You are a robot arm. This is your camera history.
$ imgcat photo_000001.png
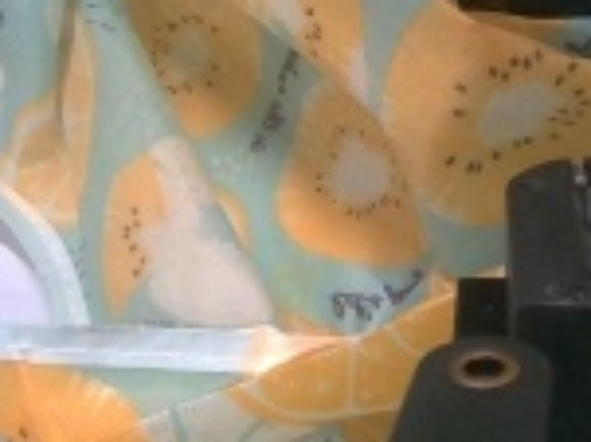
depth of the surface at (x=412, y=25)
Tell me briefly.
Looks like 136 millimetres.

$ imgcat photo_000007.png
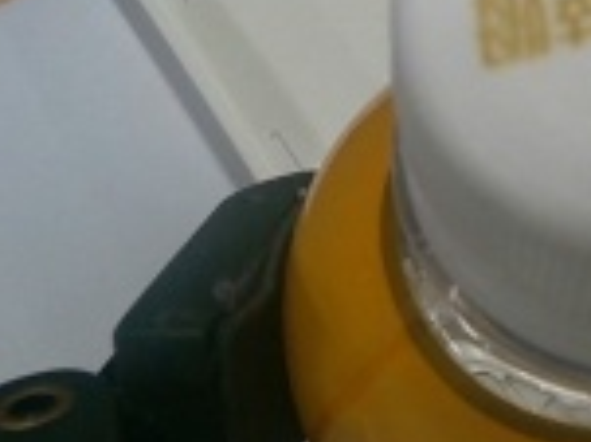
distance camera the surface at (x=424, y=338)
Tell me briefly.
About 70 millimetres from the camera.

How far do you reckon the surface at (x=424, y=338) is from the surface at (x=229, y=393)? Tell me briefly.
~16 millimetres

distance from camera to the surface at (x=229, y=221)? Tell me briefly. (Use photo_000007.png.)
Roughly 92 millimetres.

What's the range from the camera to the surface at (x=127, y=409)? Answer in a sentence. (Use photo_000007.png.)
I'd say 74 millimetres.

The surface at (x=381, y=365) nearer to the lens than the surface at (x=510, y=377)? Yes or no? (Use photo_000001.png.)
No

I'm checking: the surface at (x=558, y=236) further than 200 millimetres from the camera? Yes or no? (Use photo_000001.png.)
No

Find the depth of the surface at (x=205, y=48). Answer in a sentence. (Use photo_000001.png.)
That's 223 millimetres.

